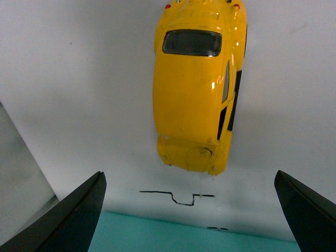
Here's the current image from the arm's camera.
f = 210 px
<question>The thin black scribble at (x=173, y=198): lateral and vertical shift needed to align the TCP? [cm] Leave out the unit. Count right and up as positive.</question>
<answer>-0.4, -8.5</answer>
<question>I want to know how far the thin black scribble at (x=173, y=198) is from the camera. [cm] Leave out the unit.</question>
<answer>19.6</answer>
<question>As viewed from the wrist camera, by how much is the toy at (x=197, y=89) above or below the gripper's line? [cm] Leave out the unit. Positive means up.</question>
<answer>3.8</answer>
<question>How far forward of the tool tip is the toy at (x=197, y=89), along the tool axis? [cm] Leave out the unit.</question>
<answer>1.1</answer>
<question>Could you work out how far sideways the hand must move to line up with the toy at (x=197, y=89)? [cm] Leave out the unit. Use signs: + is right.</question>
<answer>0.4</answer>
